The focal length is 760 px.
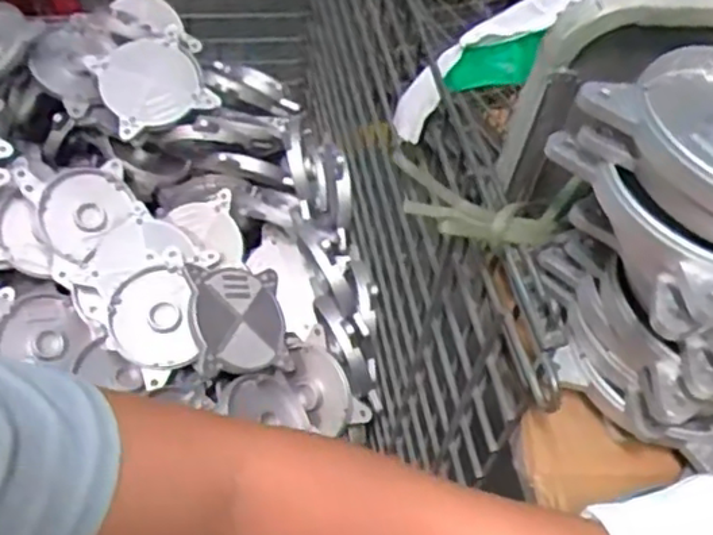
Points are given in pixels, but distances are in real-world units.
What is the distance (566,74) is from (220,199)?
62.2 cm

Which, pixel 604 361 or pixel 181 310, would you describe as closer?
pixel 604 361

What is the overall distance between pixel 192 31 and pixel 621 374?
982 millimetres

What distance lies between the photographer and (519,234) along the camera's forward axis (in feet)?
1.74

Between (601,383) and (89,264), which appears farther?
(89,264)

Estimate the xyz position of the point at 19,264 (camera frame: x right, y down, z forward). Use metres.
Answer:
(-0.450, -0.005, 1.018)

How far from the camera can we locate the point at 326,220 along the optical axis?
1094 mm

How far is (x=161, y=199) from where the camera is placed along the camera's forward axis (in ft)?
3.65

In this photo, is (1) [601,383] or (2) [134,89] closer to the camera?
(1) [601,383]

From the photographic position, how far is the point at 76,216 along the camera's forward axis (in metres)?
1.04

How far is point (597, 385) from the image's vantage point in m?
0.53

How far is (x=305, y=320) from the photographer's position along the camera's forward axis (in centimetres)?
102.8

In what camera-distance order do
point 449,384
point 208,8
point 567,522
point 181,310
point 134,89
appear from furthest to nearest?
point 208,8
point 134,89
point 181,310
point 449,384
point 567,522

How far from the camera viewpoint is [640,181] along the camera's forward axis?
43.6 cm

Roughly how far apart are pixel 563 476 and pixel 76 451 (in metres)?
0.33

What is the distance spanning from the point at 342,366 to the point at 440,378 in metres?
0.30

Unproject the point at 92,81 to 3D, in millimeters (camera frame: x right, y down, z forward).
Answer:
(-365, -256, 1053)

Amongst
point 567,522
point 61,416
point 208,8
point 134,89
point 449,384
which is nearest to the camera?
point 61,416

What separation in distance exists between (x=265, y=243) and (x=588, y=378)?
2.065 feet

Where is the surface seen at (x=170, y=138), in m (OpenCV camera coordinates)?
(-0.262, -0.182, 1.074)

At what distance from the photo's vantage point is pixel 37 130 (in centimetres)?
112.8

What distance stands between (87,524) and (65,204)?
816mm

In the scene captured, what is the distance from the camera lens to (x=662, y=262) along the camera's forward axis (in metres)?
0.42
